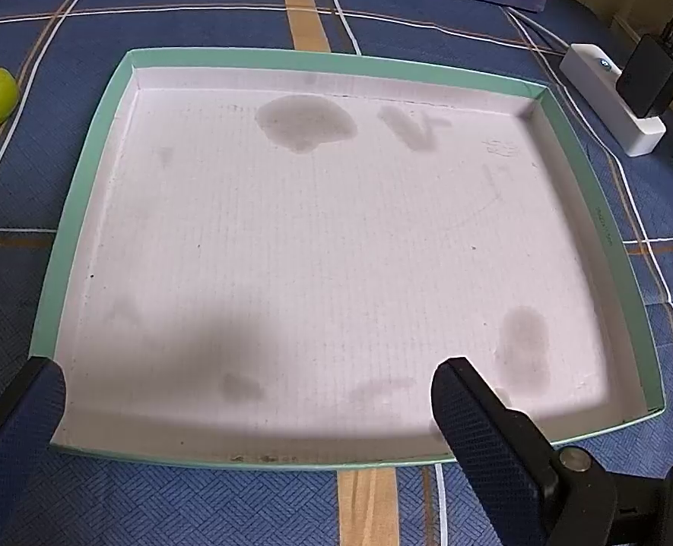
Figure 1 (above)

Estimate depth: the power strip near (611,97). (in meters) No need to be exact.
Measured from the camera, the power strip near (611,97) is 0.34m away.

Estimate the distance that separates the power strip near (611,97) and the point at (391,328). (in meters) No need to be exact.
The power strip near (611,97) and the point at (391,328) are 0.30m apart.

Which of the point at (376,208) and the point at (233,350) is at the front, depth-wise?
Weighing the point at (376,208) against the point at (233,350) for camera distance, the nearer is the point at (233,350).

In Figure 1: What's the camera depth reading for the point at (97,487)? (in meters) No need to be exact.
The point at (97,487) appears at a camera distance of 0.16m.

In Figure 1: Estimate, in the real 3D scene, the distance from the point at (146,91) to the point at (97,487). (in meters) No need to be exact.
The segment joining the point at (146,91) and the point at (97,487) has a length of 0.24m.

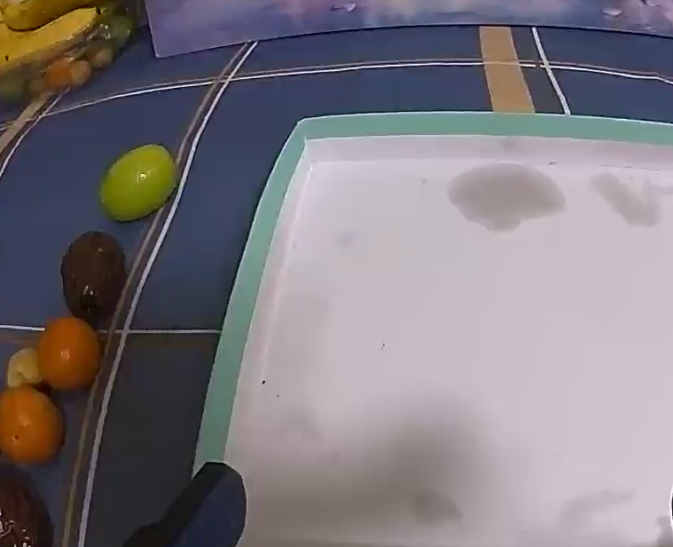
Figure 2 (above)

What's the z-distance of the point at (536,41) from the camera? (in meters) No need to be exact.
The scene depth at the point at (536,41) is 0.38m.

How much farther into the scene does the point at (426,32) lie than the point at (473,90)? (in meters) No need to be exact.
Relative to the point at (473,90), the point at (426,32) is further back by 0.07m.

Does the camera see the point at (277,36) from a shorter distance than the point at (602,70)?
nope

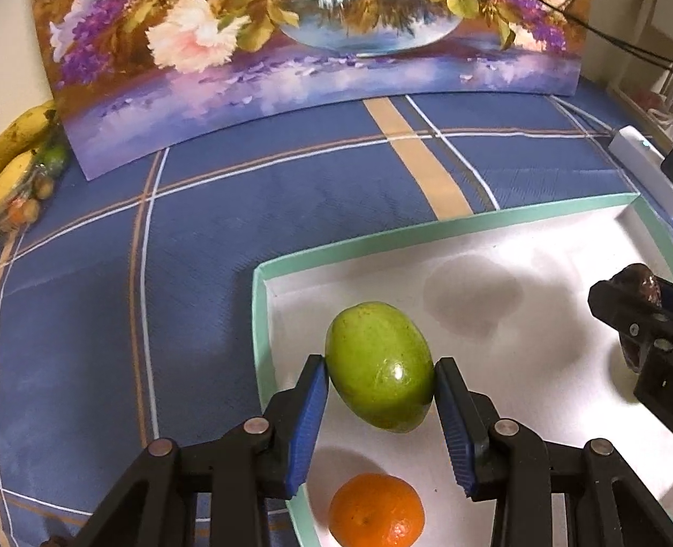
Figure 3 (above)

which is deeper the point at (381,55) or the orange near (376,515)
Between the point at (381,55) and the orange near (376,515), the greater distance from the camera belongs to the point at (381,55).

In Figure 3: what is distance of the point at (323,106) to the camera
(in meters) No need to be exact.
The point at (323,106) appears at a camera distance of 0.28m.

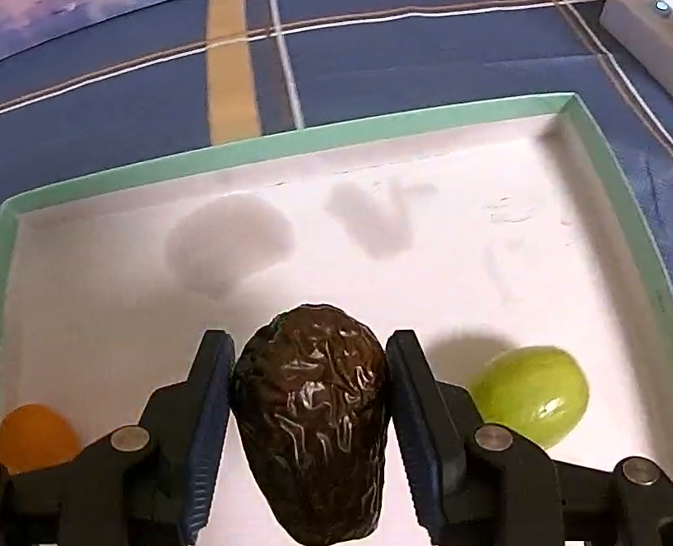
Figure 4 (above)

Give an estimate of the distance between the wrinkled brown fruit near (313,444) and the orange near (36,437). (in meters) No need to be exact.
The direct distance between the wrinkled brown fruit near (313,444) and the orange near (36,437) works out to 0.13m.

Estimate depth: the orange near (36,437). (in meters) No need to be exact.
The distance between the camera and the orange near (36,437) comes out to 0.17m.

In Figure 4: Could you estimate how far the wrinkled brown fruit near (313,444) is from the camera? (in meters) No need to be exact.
Relative to the camera, the wrinkled brown fruit near (313,444) sits at a depth of 0.10m.

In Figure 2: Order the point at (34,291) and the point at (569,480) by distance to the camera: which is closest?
Out of the point at (34,291) and the point at (569,480), closest to the camera is the point at (569,480).

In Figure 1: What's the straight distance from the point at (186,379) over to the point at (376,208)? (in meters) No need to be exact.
The actual distance between the point at (186,379) and the point at (376,208) is close to 0.13m.

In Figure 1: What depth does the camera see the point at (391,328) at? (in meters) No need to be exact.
In camera coordinates, the point at (391,328) has a depth of 0.22m.

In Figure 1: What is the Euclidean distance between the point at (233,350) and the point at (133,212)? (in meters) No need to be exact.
The 3D distance between the point at (233,350) and the point at (133,212) comes to 0.09m.

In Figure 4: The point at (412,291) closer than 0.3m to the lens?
yep

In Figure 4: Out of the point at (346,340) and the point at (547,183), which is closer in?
Out of the point at (346,340) and the point at (547,183), closest to the camera is the point at (346,340).

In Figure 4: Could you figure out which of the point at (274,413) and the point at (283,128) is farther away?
Given the point at (274,413) and the point at (283,128), the farther one from the lens is the point at (283,128).

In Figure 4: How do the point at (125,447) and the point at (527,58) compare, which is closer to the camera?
When the point at (125,447) and the point at (527,58) are compared by distance to the camera, the closer is the point at (125,447).

